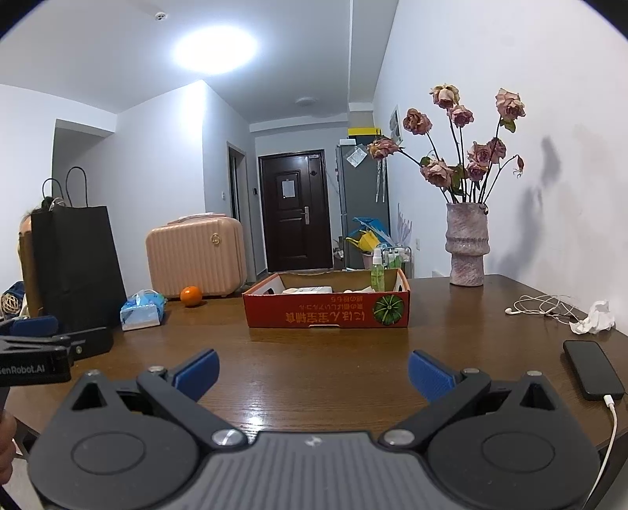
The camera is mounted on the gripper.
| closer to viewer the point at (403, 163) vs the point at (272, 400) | point at (272, 400) |
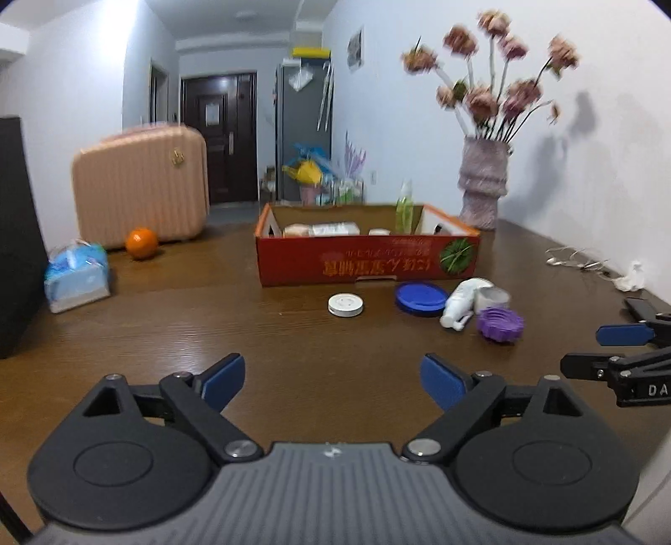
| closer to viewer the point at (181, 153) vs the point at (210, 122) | point at (181, 153) |
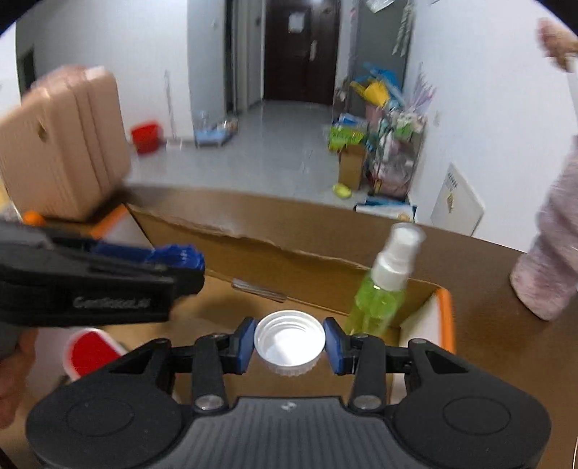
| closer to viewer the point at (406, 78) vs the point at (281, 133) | point at (406, 78) |
